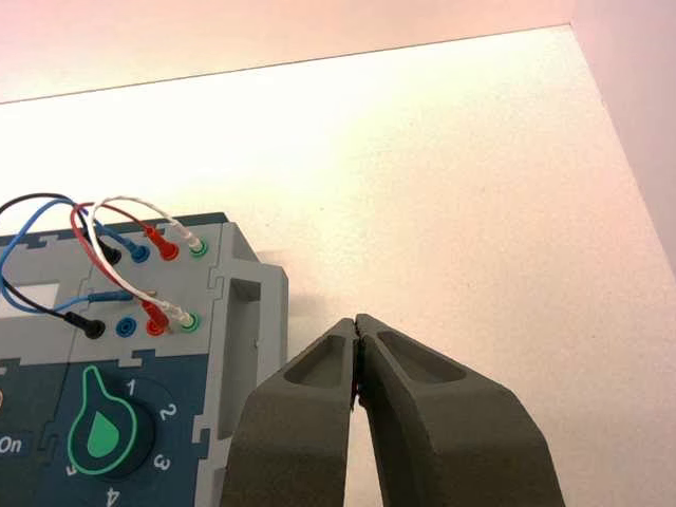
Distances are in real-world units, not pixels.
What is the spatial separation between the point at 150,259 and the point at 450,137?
303 mm

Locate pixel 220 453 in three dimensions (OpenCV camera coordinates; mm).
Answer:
(-67, 114, 253)

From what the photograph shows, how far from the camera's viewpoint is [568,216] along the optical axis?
1.276 feet

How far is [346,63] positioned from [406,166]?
0.17 meters

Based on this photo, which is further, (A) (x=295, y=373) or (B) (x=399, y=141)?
(B) (x=399, y=141)

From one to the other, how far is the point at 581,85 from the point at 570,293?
0.780 feet

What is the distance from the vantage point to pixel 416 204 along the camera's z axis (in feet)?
1.36

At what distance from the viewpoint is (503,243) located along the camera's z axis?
0.39 m

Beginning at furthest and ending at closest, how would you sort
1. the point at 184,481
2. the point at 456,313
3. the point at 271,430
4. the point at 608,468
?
the point at 456,313 > the point at 608,468 > the point at 184,481 > the point at 271,430

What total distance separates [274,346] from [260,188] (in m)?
0.21

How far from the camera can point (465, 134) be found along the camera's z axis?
44.8 centimetres

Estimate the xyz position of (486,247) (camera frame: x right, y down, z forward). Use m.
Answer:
(0.126, -0.005, 0.386)

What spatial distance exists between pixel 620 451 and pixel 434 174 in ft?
0.86

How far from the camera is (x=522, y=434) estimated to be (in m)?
0.07

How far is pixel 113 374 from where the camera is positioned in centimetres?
28.6

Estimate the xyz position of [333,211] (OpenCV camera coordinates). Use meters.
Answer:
(-0.005, -0.040, 0.426)

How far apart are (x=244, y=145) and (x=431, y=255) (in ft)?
0.78

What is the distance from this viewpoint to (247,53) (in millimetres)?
522

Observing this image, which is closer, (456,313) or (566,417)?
(566,417)

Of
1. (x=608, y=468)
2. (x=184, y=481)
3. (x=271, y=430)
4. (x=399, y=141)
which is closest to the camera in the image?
(x=271, y=430)

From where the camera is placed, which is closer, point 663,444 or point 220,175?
point 663,444

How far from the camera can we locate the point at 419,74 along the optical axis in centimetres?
49.9

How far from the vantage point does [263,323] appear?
29.0cm
